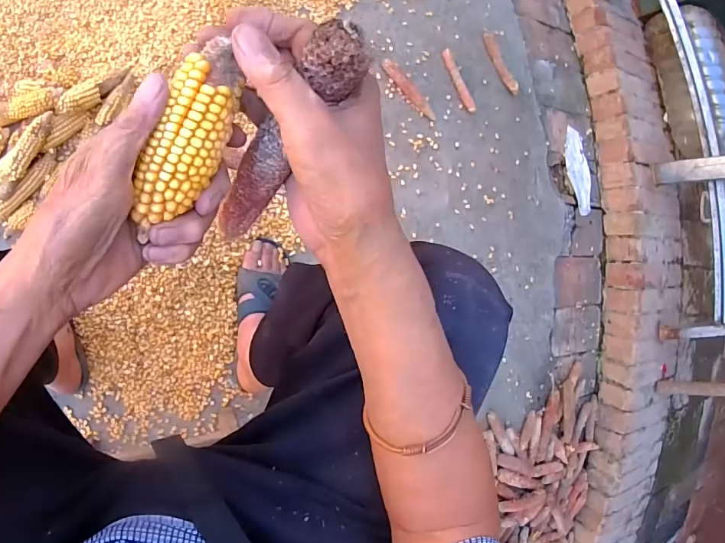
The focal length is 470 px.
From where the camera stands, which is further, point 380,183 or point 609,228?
point 609,228

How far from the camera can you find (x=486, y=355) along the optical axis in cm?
33.4

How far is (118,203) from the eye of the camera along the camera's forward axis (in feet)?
0.649

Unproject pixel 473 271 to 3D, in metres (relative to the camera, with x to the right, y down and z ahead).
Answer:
(0.084, -0.002, 0.347)

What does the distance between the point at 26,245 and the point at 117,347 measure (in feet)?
1.767

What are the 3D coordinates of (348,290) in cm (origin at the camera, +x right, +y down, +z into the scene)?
(-0.8, 1.0, 25.1)

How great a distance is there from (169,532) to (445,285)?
28.0cm

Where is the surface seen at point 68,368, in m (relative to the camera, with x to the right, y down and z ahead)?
(-0.416, 0.136, 0.570)

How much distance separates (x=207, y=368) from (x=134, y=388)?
0.406 feet

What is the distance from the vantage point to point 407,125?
0.840 metres

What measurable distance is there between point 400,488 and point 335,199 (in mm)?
202

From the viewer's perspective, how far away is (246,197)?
267 millimetres

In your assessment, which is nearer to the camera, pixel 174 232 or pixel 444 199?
pixel 174 232

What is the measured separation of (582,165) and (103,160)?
1.065 metres

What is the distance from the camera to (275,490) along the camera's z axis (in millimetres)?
354

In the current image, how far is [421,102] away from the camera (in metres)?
0.834

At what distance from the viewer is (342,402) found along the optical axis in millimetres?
361

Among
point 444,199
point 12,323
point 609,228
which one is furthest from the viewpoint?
point 609,228

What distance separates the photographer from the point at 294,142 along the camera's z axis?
203mm

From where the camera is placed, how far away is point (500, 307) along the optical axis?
13.55 inches

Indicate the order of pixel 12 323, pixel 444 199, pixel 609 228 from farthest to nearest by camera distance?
1. pixel 609 228
2. pixel 444 199
3. pixel 12 323

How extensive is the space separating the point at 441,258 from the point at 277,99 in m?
0.184
